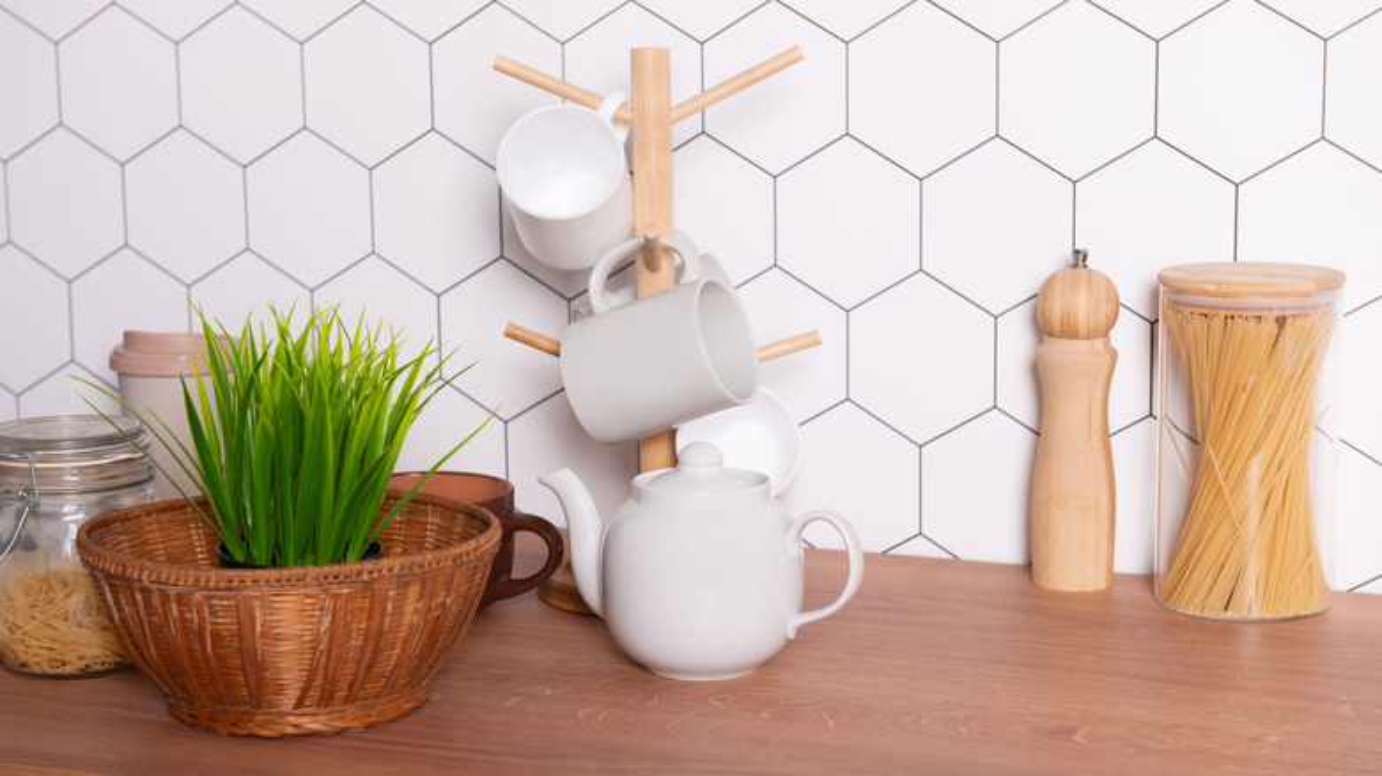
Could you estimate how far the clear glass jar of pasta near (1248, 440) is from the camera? 116.2 cm.
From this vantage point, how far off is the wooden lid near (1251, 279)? 115.1 cm.
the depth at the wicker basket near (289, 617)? 102.3 cm.
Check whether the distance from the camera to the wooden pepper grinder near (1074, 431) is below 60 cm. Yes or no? No.
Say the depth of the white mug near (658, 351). 114.6 cm.
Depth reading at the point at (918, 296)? 130.0 cm.
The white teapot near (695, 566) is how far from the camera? 109.2 cm.
